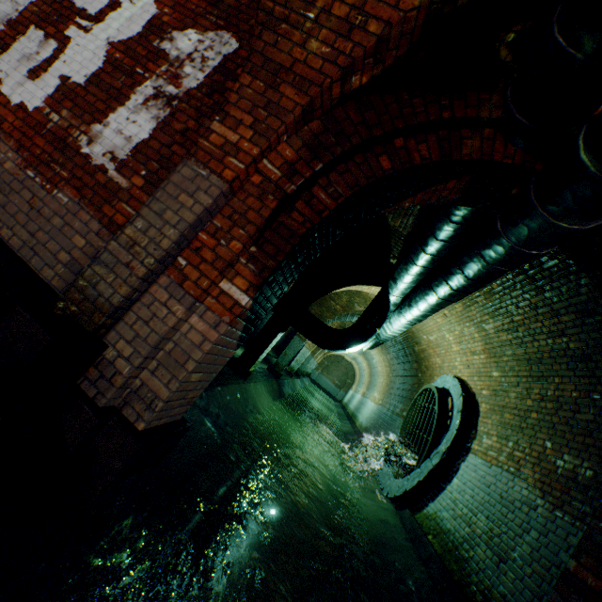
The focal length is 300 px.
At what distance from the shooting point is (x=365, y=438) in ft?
44.4

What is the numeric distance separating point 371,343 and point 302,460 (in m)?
6.26

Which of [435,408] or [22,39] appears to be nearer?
[22,39]

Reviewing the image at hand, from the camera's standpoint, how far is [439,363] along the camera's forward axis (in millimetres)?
8922

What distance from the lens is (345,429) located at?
15.8m

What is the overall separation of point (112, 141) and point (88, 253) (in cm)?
114

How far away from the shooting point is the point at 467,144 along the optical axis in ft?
8.45

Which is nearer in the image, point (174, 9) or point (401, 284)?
point (174, 9)

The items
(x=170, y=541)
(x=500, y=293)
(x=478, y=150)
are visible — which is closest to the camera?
(x=170, y=541)

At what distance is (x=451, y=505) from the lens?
17.3 ft

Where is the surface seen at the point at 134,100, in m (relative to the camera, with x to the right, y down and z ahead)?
(-1.63, -1.98, 2.96)

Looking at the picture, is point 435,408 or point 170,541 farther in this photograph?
point 435,408

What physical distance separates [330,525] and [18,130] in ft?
21.1

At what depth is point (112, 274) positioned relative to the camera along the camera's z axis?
2311 millimetres

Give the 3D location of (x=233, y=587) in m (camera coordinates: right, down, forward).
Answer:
(-0.54, 2.30, 2.42)

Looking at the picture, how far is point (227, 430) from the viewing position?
15.1 ft

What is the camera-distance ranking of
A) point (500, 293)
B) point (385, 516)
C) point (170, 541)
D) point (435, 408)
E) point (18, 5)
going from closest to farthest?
1. point (170, 541)
2. point (18, 5)
3. point (500, 293)
4. point (385, 516)
5. point (435, 408)

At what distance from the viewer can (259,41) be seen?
250 centimetres

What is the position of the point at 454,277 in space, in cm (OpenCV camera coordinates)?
(211, -33, 413)

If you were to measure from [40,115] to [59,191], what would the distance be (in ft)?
3.17

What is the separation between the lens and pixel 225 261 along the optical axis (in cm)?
236

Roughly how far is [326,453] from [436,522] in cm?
411

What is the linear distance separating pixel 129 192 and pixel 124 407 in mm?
1846
